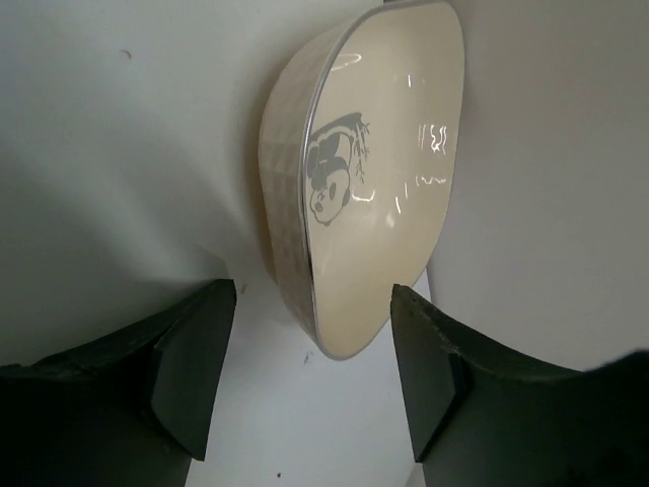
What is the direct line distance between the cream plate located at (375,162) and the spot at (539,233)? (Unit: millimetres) 135 mm
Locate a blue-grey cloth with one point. not found
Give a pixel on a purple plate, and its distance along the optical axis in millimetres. not in this picture
